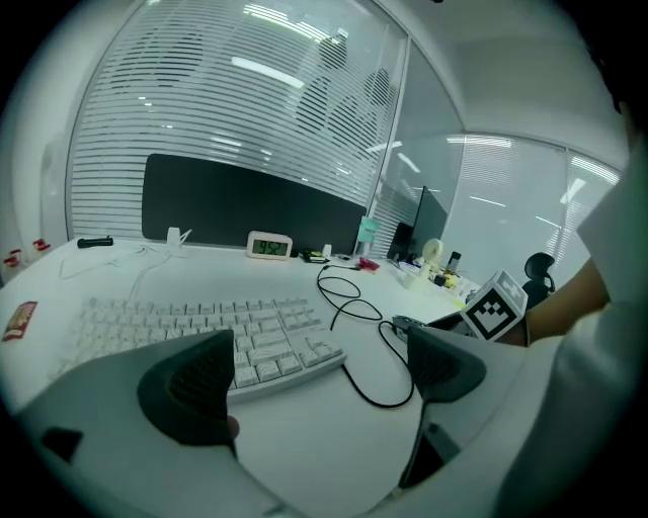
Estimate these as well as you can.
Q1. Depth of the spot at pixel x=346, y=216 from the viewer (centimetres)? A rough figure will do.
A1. Approximately 64 centimetres.

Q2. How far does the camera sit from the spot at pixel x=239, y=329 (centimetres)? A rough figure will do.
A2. Somewhere near 17 centimetres.

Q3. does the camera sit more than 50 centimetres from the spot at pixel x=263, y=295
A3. No

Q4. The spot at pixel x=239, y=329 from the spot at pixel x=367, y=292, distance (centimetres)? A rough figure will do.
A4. Somewhere around 36 centimetres.

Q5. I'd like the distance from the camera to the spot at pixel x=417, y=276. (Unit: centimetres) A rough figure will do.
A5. Close to 56 centimetres.

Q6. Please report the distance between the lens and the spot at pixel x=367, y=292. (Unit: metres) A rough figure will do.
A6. It's roughly 0.44 metres from the lens.

